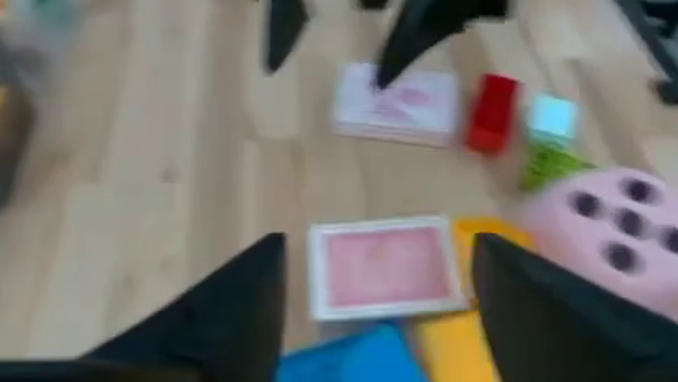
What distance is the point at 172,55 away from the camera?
0.480 meters

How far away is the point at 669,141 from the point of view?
0.407 meters

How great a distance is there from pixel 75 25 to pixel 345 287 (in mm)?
390

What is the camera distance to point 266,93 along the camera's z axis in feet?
1.471

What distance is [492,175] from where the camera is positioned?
15.43 inches

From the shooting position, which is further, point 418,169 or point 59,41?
point 59,41

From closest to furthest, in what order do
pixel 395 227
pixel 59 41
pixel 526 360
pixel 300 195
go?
pixel 526 360 < pixel 395 227 < pixel 300 195 < pixel 59 41

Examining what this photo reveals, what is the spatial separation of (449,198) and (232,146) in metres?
0.172

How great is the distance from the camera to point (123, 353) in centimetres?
6.0

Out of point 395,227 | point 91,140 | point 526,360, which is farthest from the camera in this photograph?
point 91,140

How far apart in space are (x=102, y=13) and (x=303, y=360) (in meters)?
0.410

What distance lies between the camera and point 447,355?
0.281 metres

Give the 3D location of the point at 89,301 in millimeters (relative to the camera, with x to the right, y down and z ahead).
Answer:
(-161, 72, 342)

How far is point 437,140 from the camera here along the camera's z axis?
40.8cm

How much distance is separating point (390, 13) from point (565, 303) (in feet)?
1.553

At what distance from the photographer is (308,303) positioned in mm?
338

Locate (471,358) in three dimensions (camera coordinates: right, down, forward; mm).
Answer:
(70, 87, 278)

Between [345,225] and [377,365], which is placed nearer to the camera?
[377,365]

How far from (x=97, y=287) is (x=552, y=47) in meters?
0.424

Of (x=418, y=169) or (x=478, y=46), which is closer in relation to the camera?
(x=418, y=169)

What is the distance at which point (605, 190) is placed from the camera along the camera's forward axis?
0.931 ft

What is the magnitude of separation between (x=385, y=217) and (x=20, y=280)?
251mm

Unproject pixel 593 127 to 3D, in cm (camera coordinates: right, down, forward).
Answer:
(20.4, -5.2, 41.7)
